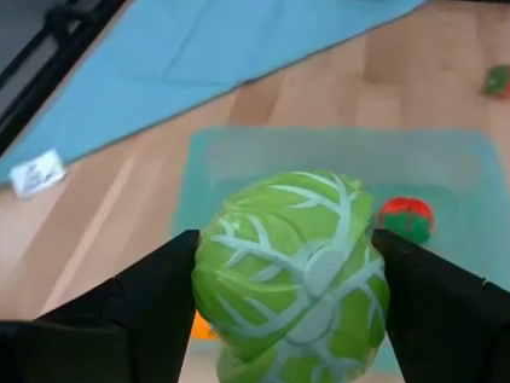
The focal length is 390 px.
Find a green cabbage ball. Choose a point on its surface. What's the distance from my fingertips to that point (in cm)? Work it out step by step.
Where the fingertips would meet: pixel (288, 251), depth ≈ 11.0 cm
Green cabbage ball: pixel (290, 286), depth ≈ 7.5 cm
Ahead = object depth - fingertip depth = 7.5 - 11.0 = -3.5 cm
Right of the fingertips ≈ -0.3 cm
Down from the fingertips ≈ 0.1 cm
Total distance = √(ahead² + right² + down²) = √((-3.5)² + (-0.3)² + 0.1²) = 3.5 cm
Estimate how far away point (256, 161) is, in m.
0.384
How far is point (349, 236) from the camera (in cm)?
7.9
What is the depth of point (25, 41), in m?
2.108
